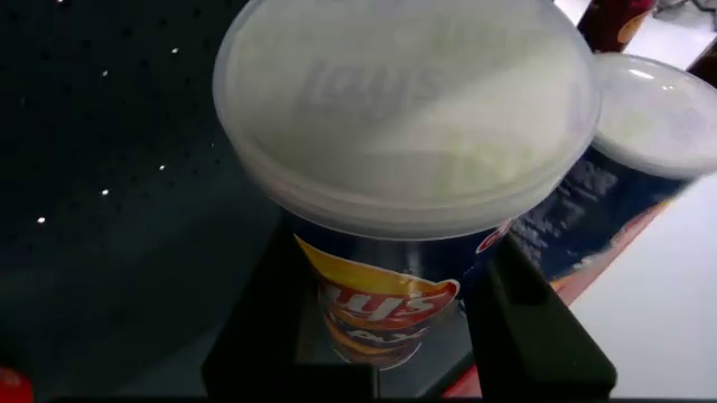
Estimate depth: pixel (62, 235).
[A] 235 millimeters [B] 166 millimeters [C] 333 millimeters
C
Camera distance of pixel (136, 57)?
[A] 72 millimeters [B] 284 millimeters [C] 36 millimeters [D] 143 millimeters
B
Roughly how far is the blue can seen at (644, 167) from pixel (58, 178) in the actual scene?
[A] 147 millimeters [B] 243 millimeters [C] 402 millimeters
C
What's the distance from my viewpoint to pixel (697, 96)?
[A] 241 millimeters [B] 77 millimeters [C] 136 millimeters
C
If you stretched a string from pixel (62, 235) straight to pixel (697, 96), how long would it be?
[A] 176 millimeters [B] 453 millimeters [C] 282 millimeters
B
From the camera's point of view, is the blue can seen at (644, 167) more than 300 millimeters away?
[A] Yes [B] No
B
